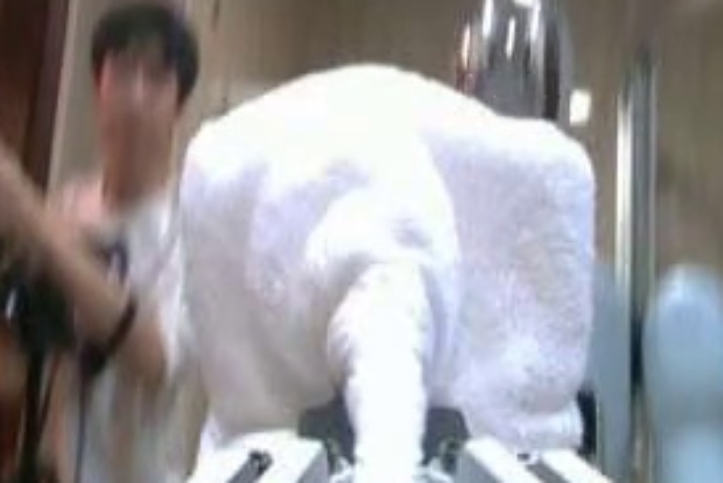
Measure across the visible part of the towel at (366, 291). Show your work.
Real span ≈ 10.5 cm
Edge pixels: (183, 291), (589, 291)
Apparent span = 589 - 183 = 406 px
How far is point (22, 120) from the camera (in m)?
1.844
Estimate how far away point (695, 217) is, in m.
2.275
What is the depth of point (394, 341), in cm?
17.5
